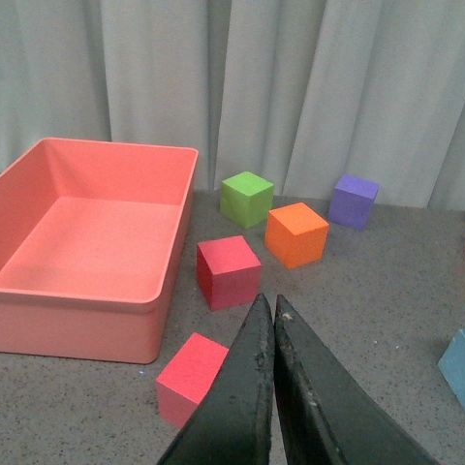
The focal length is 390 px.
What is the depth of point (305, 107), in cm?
61.3
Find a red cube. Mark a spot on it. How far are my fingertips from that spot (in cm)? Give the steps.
Where the fingertips would meet: at (268, 308), depth: about 10.2 cm
Red cube: at (193, 372), depth: about 32.5 cm
Forward = object depth - fingertip depth = 32.5 - 10.2 = 22.3 cm
Right of the fingertips: about -4.0 cm
Down from the fingertips: about 9.5 cm
Straight-line distance = sqrt(forward^2 + right^2 + down^2) = sqrt(22.3^2 + (-4.0)^2 + 9.5^2) = 24.6 cm
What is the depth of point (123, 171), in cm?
62.7
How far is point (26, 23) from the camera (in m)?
0.559
